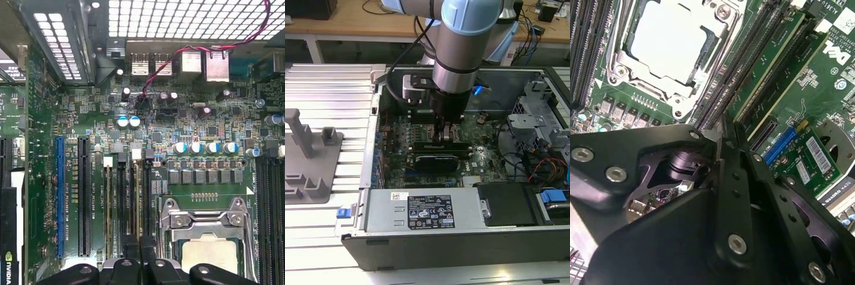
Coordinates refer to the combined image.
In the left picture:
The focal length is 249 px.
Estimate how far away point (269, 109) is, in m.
0.207
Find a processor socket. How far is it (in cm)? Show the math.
Pixel: (205, 238)
Opposite edges: (160, 237), (252, 239)
Apparent size = sqrt((252 - 160)^2 + (239 - 237)^2) = 92 px
Real size: about 7.3 cm
Depth = focal length * real size / apparent size = 249 * 7.3 / 92 = 19.8 cm
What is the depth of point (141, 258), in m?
0.119
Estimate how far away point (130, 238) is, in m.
0.143
